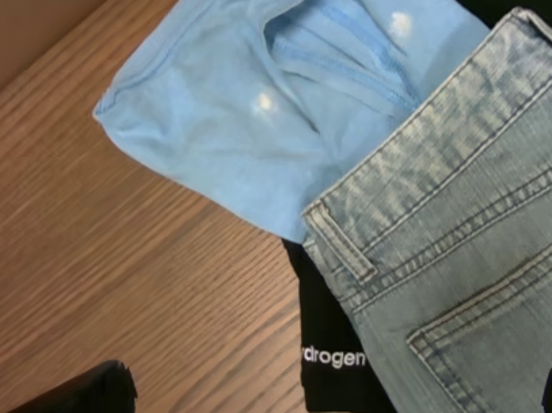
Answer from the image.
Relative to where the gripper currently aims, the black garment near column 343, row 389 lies 0.3 cm to the right and 12.5 cm down.
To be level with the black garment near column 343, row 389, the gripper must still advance 12.5 cm.
